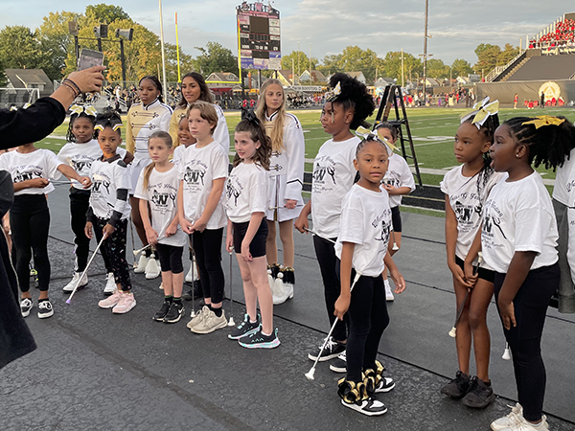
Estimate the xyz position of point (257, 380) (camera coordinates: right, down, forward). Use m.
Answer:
(-0.20, 1.12, 3.45)

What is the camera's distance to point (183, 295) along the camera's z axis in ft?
17.0

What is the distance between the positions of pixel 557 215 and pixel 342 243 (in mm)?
1210

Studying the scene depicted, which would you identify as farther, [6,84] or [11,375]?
[6,84]

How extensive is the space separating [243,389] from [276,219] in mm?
2119

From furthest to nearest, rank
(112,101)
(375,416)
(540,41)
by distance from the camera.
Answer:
(540,41), (112,101), (375,416)

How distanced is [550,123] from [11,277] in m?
2.75

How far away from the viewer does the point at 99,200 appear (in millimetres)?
4999

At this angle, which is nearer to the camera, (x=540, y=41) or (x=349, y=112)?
(x=349, y=112)

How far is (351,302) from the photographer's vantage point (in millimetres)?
3055

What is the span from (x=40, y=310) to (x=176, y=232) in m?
1.49

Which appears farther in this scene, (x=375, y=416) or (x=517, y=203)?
(x=375, y=416)

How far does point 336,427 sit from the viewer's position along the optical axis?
9.46 ft

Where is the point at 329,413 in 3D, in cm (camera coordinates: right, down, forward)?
(25, 119, 304)

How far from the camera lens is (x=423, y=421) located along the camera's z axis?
2899mm

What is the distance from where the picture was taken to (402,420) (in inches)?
115

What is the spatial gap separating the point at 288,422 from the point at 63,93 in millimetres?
2108

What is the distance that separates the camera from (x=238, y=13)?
3385 cm

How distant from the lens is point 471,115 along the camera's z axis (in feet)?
9.80

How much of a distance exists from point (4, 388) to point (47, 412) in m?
0.54

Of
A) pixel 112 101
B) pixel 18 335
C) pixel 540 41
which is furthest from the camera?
pixel 540 41

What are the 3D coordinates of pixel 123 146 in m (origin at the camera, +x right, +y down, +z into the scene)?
(-6.02, -2.55, 18.89)

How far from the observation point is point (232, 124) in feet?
93.1
